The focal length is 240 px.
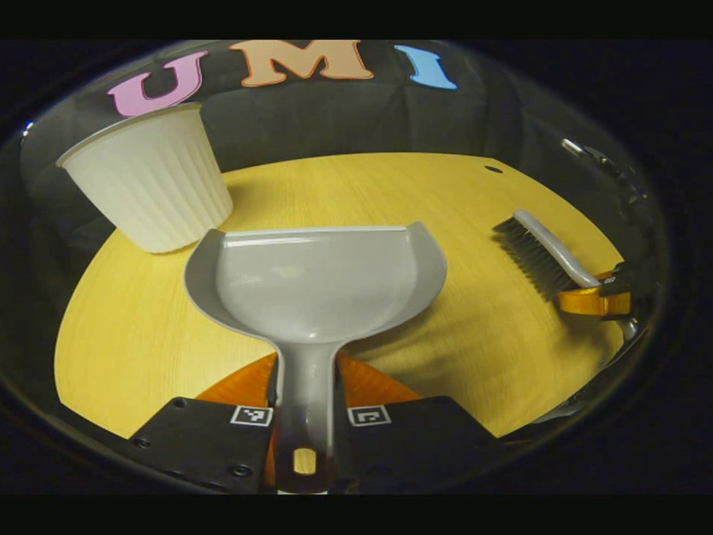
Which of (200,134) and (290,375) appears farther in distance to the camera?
(200,134)

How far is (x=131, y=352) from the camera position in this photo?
4.98 inches

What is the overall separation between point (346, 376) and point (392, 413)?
1.57 inches

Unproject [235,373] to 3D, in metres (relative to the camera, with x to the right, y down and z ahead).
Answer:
(-0.057, 0.060, 0.094)

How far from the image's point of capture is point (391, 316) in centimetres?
16.1

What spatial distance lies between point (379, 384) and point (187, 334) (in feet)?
0.53

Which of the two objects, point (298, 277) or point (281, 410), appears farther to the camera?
point (298, 277)

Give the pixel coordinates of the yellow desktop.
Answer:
(355,186)

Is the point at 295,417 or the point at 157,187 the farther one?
the point at 157,187

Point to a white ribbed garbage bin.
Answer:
[151,186]

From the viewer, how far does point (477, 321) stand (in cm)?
17.2

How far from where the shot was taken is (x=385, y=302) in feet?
0.56

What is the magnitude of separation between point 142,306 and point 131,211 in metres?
0.12

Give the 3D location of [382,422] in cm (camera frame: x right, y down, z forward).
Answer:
(1.2, 5.9, 6.4)

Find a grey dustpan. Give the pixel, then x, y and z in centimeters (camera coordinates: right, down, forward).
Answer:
(314,279), at (-3.2, 1.0, 18.0)

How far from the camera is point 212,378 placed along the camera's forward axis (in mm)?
128

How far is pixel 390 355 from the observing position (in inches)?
6.00

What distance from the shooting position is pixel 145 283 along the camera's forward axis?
0.609 feet

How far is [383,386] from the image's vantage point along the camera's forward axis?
0.10 m

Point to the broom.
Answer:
(541, 249)

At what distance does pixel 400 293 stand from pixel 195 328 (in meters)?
0.17
